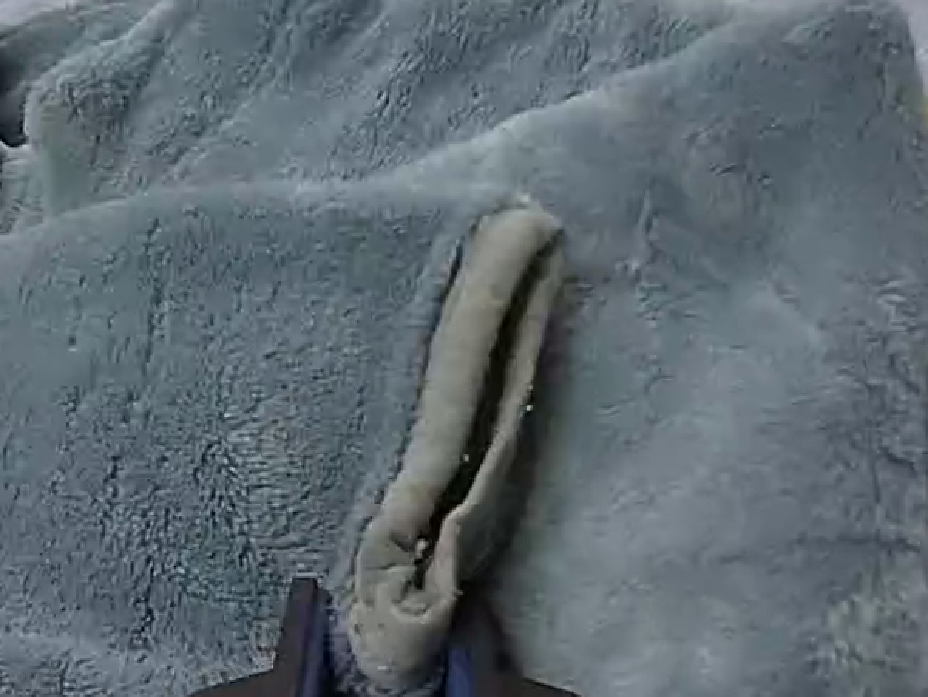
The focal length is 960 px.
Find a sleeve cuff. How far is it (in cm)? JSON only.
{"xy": [453, 543], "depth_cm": 11.4}
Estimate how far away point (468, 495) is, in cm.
11.8
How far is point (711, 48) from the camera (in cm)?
14.2
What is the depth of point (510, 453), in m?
0.12
